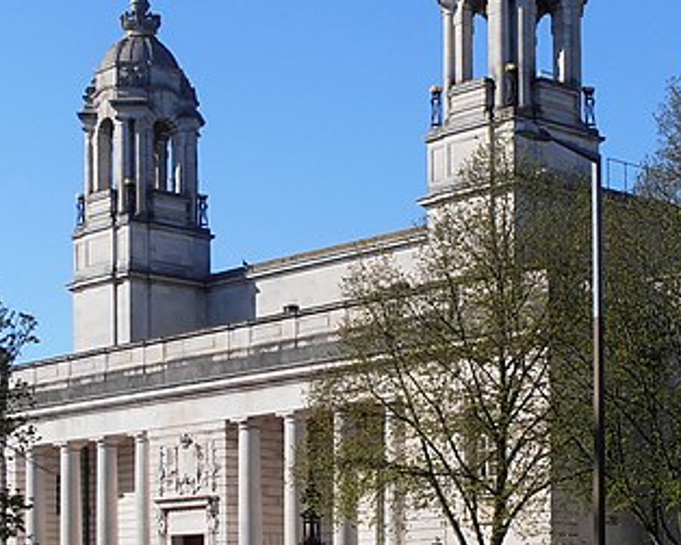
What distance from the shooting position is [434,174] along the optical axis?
70.0 meters

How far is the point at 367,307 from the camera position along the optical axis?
5174cm

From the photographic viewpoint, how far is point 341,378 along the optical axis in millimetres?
51803

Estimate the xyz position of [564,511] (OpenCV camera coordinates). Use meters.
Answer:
(6.59, 7.01, 56.56)

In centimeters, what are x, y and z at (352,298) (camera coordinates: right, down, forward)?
(33, 72, 5363)

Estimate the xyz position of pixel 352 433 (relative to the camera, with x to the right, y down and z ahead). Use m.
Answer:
(0.33, 4.41, 53.17)

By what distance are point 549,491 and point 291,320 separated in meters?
18.3

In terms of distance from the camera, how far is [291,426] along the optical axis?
6589cm

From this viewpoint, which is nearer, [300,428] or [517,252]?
[517,252]

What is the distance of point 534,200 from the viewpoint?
1962 inches

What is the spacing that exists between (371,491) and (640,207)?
10.9m

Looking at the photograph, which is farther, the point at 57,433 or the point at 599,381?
the point at 57,433

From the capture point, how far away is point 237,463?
229 ft

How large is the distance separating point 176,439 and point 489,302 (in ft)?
86.0

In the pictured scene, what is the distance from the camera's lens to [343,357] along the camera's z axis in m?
59.5

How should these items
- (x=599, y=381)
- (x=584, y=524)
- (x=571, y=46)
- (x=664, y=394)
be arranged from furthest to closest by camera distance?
1. (x=571, y=46)
2. (x=584, y=524)
3. (x=664, y=394)
4. (x=599, y=381)

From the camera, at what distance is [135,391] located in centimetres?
7427

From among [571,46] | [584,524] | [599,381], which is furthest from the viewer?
[571,46]

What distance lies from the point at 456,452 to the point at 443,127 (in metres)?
22.5

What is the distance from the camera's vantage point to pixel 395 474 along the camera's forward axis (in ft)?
162

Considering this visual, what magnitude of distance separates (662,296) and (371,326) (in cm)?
936

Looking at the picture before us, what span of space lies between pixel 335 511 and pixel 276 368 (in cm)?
1407

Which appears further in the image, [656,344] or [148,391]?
[148,391]
